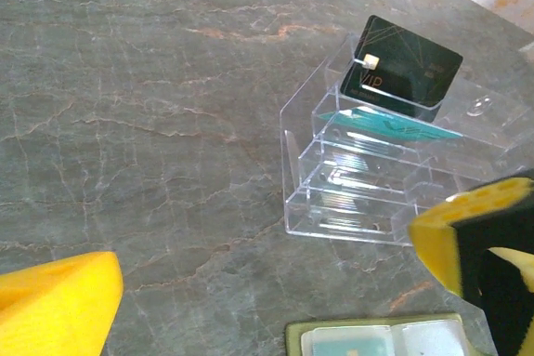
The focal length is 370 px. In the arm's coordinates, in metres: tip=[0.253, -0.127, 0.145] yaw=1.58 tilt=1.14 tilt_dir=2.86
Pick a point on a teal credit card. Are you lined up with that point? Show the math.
Teal credit card: pixel (362, 118)
Going straight down, the gripper lands at: (165, 328)
Offset right in the image ≈ 0.086 m
Offset up in the image ≈ 0.120 m
Image right, in the arm's axes = (cos(yaw), sin(yaw)) = (cos(1.58), sin(1.58)) = (-0.009, 1.000)
Image up, in the arm's axes = (-sin(yaw), cos(yaw)) = (-1.000, -0.009)
Move = offset right × image right + offset up × image up = 0.086 × (-0.009, 1.000) + 0.120 × (-1.000, -0.009) = (-0.121, 0.085) m
Target = tip + move = (0.253, -0.127) + (-0.121, 0.085) = (0.132, -0.042) m
Distance to move = √((-0.121)² + 0.085²) = 0.148 m
Lined up (within 0.02 m)? 0.148 ≥ 0.02, so no
